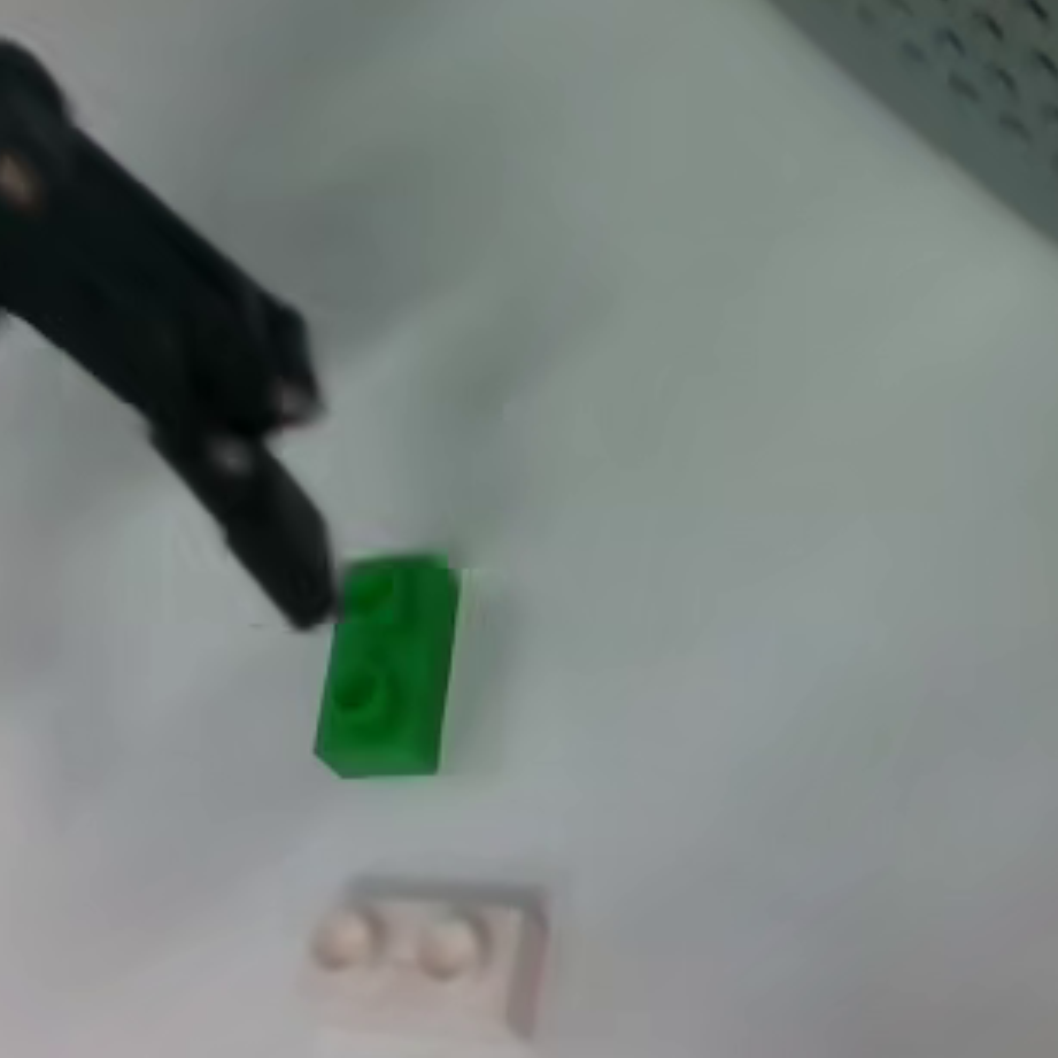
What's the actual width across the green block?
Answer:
The green block is roughly 1.7 cm across.
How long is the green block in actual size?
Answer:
From one end to the other, the green block is roughly 3.2 cm.
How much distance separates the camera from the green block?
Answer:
Looking through the camera, the green block is about 29.5 cm away.
